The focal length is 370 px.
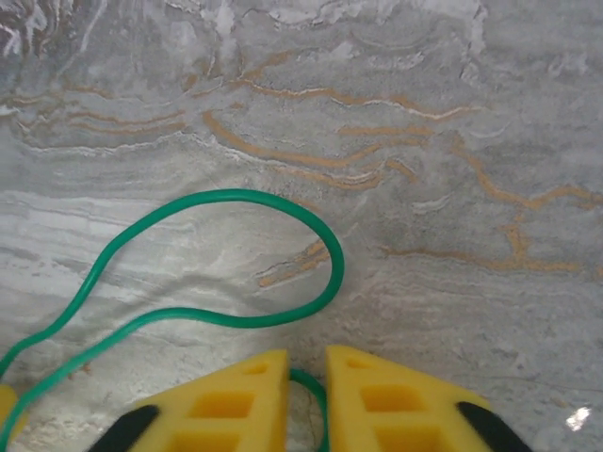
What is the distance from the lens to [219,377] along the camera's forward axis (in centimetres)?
7.6

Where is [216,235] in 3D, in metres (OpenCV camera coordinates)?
(-0.024, 0.003, 0.103)

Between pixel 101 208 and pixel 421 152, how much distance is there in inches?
3.76

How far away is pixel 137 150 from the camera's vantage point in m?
0.11

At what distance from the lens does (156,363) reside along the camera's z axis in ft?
0.36

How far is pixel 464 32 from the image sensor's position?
86mm

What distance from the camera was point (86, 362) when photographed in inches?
4.54

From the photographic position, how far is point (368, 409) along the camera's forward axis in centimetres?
7.3

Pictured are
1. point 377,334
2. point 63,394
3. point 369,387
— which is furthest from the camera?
point 63,394

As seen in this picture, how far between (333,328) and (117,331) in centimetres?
6.7

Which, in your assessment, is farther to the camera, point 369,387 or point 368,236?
point 368,236

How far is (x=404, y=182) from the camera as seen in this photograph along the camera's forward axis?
0.09 m

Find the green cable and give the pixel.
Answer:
[236, 196]

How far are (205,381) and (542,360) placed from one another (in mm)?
74

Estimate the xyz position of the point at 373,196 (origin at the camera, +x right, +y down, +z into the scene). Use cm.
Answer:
(1.8, -0.8, 9.2)

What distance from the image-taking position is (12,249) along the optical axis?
0.12 metres

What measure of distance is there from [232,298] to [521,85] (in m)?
0.09
